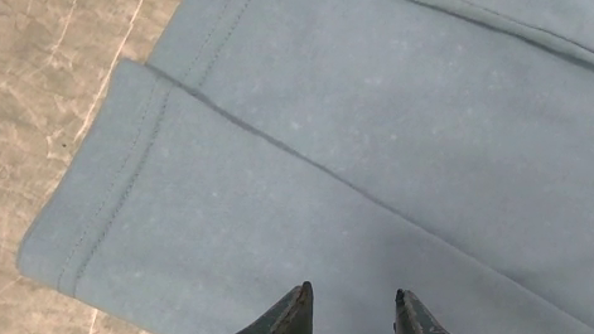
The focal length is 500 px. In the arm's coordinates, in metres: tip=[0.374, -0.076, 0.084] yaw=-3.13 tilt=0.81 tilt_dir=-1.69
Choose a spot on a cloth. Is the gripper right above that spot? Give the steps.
Cloth: at (516, 129)
Where the gripper would land: (339, 267)
Error right in the picture ≈ 0.079 m
Error up in the picture ≈ 0.062 m
Picture right, in the arm's axes = (cos(yaw), sin(yaw)) = (cos(-3.13), sin(-3.13)) = (-1.000, -0.012)
Picture up, in the arm's axes = (-sin(yaw), cos(yaw)) = (0.012, -1.000)
Move = error right × picture right + error up × picture up = 0.079 × (-1.000, -0.012) + 0.062 × (0.012, -1.000) = (-0.078, -0.063) m
Target = tip + move = (0.374, -0.076) + (-0.078, -0.063) = (0.296, -0.139) m
Length of the move = √((-0.078)² + (-0.063)²) = 0.100 m
Lined up (within 0.02 m)? 0.100 ≥ 0.02, so no
